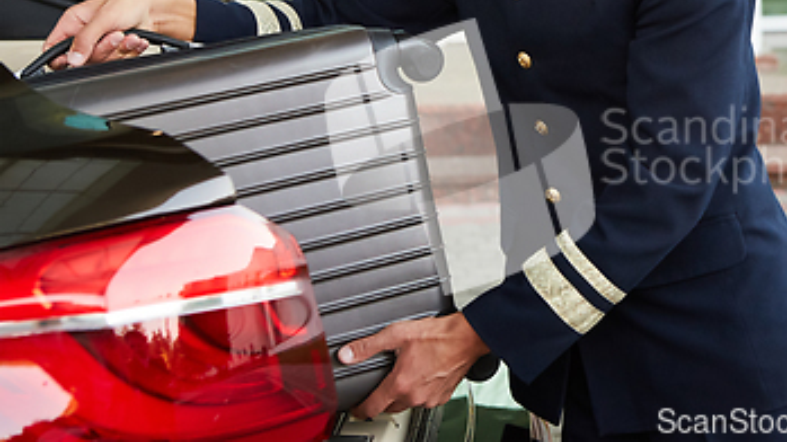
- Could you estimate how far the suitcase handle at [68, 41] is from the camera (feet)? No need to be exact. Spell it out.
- seven feet
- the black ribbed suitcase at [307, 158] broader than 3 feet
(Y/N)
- N
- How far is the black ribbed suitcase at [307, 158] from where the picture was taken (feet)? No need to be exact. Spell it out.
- six feet
